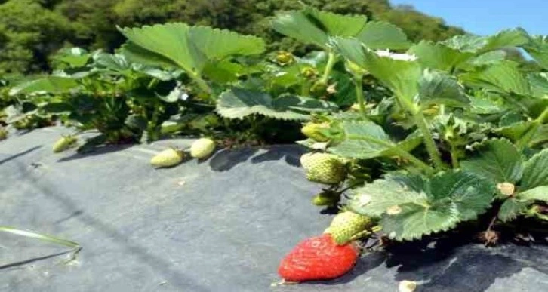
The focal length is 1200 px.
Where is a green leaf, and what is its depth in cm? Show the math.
Position in the image: (424, 203)
Edges: (352, 209), (492, 197)
Size in the image = sqrt((492 - 352)^2 + (209 - 197)^2) = 141 px
True size ≈ 7.4 cm
Distance = focal length * true size / size in the image = 1200 * 7.4 / 141 = 63.0 cm
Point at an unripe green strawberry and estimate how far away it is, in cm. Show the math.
Position in the image: (324, 167)
Edges: (300, 161), (346, 175)
Size in the image = sqrt((346 - 300)^2 + (175 - 161)^2) = 48 px
True size ≈ 2.8 cm
Distance = focal length * true size / size in the image = 1200 * 2.8 / 48 = 70.0 cm
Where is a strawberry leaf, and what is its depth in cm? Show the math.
Position in the image: (186, 45)
Edges: (126, 45), (263, 47)
Size in the image = sqrt((263 - 126)^2 + (47 - 45)^2) = 137 px
True size ≈ 10.1 cm
Distance = focal length * true size / size in the image = 1200 * 10.1 / 137 = 88.5 cm
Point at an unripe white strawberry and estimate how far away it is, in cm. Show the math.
Position in the image: (167, 158)
Edges: (150, 163), (183, 154)
Size in the image = sqrt((183 - 150)^2 + (163 - 154)^2) = 34 px
True size ≈ 2.7 cm
Distance = focal length * true size / size in the image = 1200 * 2.7 / 34 = 95.3 cm
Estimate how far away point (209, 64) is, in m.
0.919
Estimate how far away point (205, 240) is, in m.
0.778
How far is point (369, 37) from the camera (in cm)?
83.1
